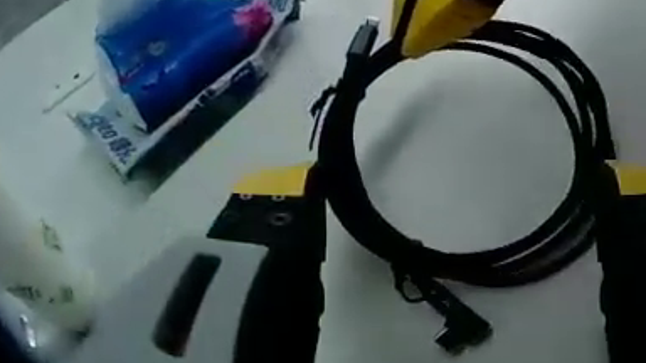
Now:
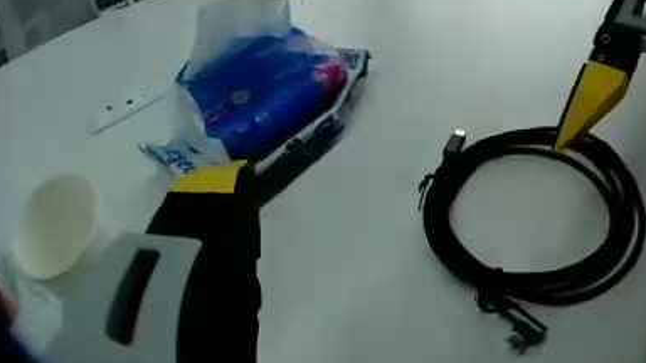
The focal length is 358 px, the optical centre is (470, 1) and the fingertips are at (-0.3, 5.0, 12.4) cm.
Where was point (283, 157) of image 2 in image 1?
[196, 110]
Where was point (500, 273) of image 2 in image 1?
[422, 247]
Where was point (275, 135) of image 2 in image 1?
[188, 86]
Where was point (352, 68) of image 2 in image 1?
[280, 10]
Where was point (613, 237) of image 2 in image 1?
[578, 196]
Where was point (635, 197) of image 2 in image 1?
[607, 146]
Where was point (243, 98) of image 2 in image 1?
[160, 50]
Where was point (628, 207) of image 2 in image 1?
[598, 158]
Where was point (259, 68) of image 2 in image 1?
[179, 16]
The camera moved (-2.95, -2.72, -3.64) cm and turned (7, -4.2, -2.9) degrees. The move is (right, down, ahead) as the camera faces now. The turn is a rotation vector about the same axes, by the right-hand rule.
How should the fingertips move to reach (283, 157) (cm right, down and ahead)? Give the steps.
In image 1: (196, 110)
Lens distortion: too large to triangulate
Depth ≈ 19.7 cm
Right of the camera ≈ -12.4 cm
Down from the camera ≈ 10.3 cm
From the fingertips = (right, down, depth) - fingertips = (-12.4, 10.3, 19.7) - (-0.3, 5.0, 12.4) = (-12.1, 5.3, 7.3) cm
Is that point where the fingertips would close? no
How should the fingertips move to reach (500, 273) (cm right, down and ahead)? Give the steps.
In image 1: (422, 247)
Lens distortion: too large to triangulate
Depth ≈ 13.4 cm
Right of the camera ≈ 1.4 cm
Down from the camera ≈ 13.0 cm
From the fingertips = (right, down, depth) - fingertips = (1.4, 13.0, 13.4) - (-0.3, 5.0, 12.4) = (1.7, 8.0, 1.0) cm
Is that point where the fingertips would close? no
